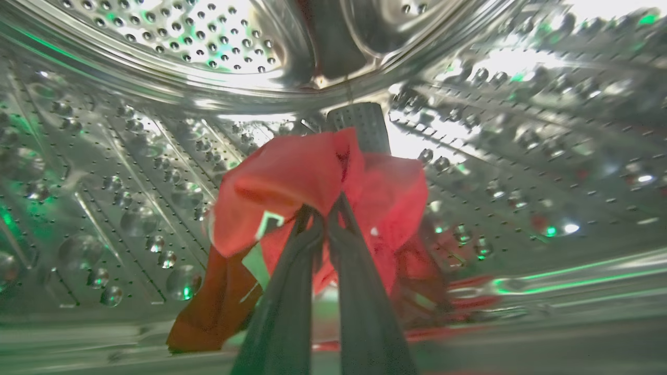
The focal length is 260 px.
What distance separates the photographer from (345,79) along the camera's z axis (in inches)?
13.62

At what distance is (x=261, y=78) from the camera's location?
1.089 ft

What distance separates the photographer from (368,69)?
0.34 metres

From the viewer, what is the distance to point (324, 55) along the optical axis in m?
0.32

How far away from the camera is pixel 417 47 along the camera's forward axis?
1.008ft

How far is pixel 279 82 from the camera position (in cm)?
33.8

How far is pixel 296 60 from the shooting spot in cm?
31.9

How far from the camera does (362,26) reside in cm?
28.7
